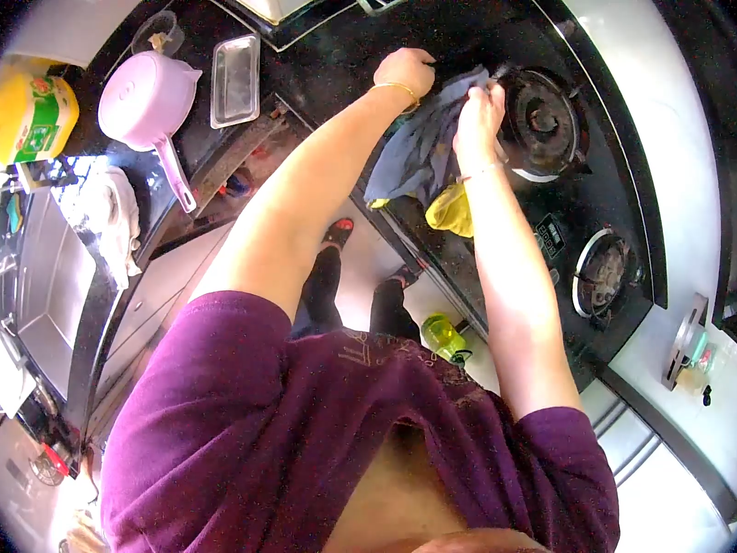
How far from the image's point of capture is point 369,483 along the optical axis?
0.515 ft

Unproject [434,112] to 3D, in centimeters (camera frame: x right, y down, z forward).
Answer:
(9.0, -22.5, 33.6)

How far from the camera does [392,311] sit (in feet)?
3.578

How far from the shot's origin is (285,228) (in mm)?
210

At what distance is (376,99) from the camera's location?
273 millimetres

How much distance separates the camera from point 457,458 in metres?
0.168

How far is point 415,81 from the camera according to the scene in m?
0.292

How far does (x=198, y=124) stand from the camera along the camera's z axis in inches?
13.61

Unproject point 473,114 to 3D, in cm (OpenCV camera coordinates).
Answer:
(13.2, -20.6, 30.0)

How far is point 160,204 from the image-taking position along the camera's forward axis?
37.5 cm

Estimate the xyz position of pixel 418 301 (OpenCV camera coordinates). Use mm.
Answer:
(263, 133, 1495)

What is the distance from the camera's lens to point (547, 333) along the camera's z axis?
247 millimetres
